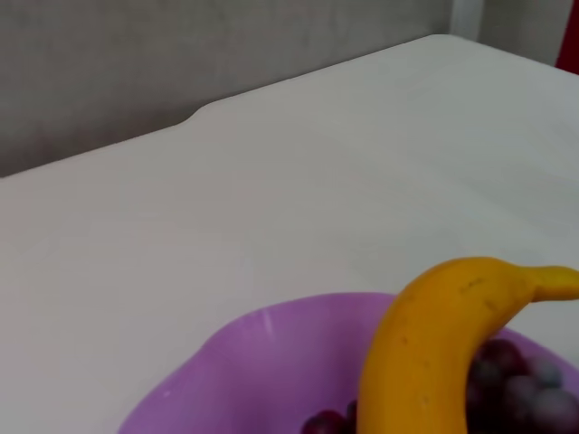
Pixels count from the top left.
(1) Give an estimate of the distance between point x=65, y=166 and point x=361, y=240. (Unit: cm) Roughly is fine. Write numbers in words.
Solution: twenty-six centimetres
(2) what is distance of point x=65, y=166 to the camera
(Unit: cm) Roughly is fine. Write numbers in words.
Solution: forty-eight centimetres
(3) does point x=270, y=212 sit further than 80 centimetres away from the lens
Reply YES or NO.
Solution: NO
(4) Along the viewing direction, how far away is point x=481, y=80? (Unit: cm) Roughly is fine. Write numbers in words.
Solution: sixty centimetres
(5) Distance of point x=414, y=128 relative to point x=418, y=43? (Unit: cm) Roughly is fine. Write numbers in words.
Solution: twenty-four centimetres
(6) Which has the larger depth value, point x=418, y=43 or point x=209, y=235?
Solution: point x=418, y=43
